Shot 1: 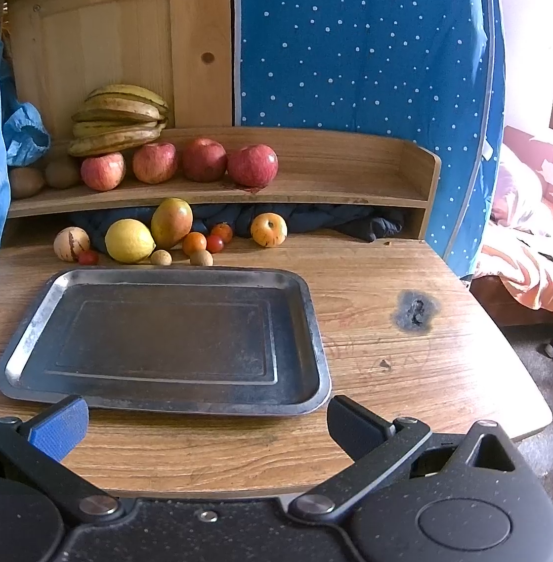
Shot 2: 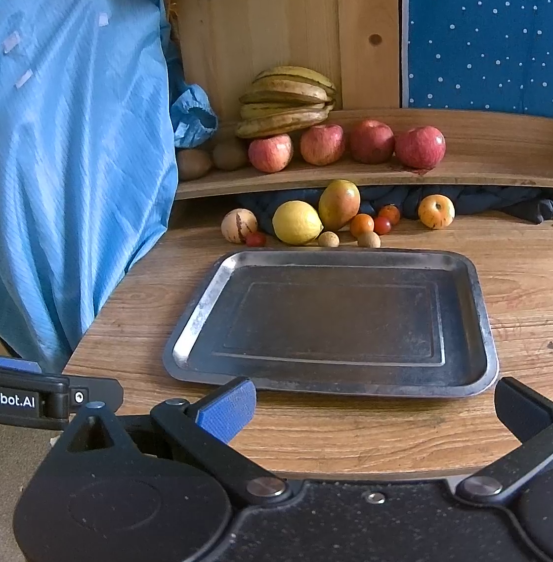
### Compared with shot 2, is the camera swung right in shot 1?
yes

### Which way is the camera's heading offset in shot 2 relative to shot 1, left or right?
left

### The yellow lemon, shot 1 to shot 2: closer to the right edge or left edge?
right edge

